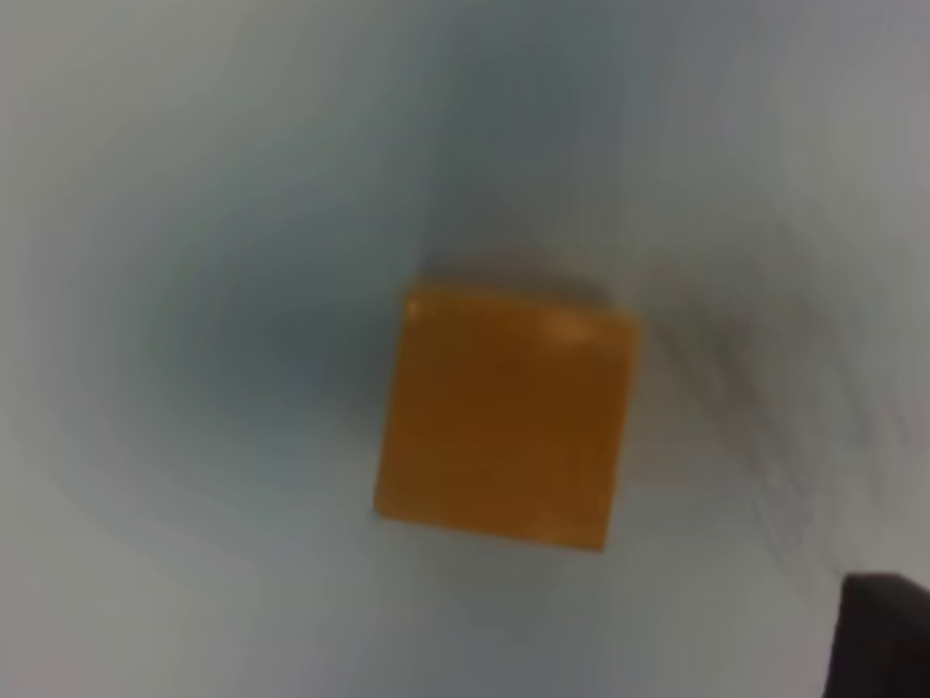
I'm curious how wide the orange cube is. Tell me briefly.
The physical width of the orange cube comes out to 43 millimetres.
